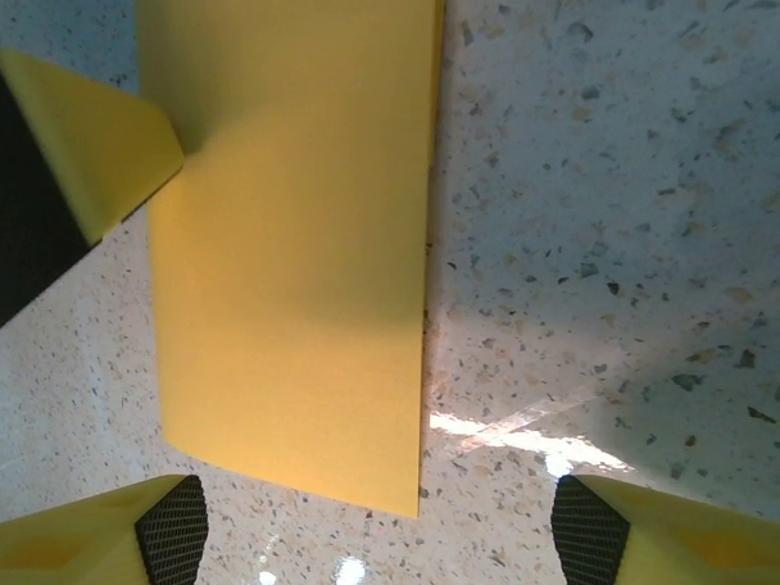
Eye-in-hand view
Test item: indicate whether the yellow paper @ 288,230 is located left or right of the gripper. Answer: left
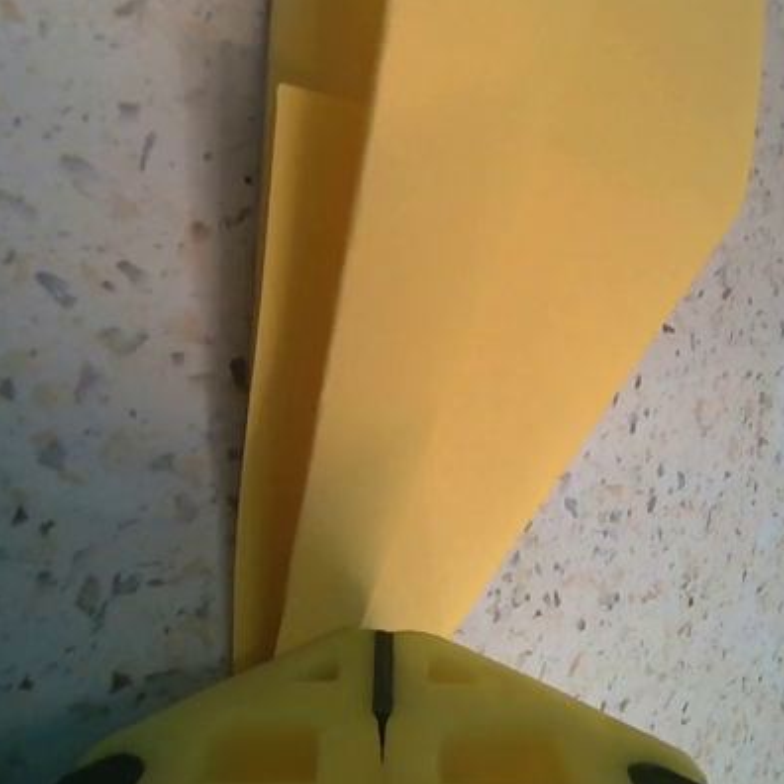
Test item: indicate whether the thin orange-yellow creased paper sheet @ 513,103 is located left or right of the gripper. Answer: right
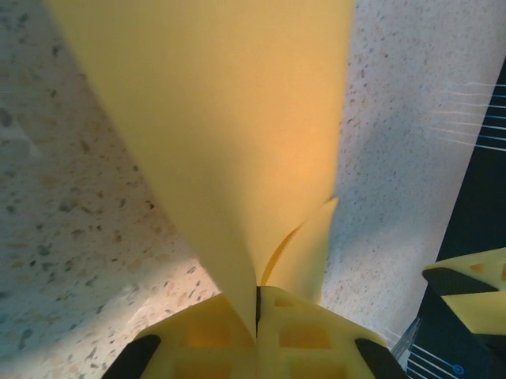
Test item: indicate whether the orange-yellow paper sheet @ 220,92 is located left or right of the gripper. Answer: left
